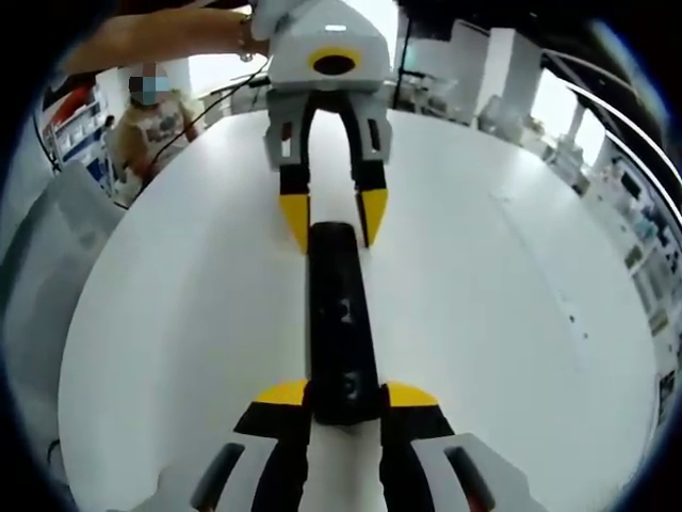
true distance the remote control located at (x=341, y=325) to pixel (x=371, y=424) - 2.6 inches
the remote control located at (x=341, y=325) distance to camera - 5.0 inches
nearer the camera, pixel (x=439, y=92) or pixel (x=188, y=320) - pixel (x=188, y=320)
